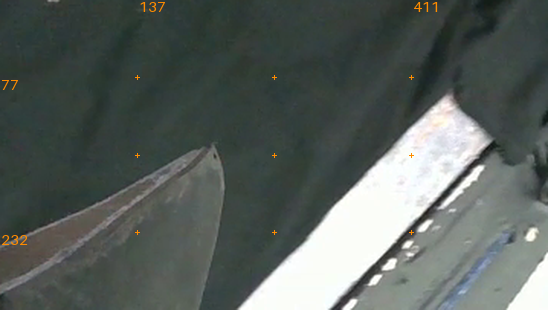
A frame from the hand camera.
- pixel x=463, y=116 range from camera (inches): 15.4
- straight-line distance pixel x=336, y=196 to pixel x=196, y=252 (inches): 7.9
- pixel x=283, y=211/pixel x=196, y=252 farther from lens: pixel x=283, y=211
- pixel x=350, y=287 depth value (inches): 14.0
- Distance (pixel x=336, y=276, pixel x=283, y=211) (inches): 2.2
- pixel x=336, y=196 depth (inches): 13.2
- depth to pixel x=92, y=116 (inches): 10.1
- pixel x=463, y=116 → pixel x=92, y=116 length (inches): 8.8
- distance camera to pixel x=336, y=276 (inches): 13.8
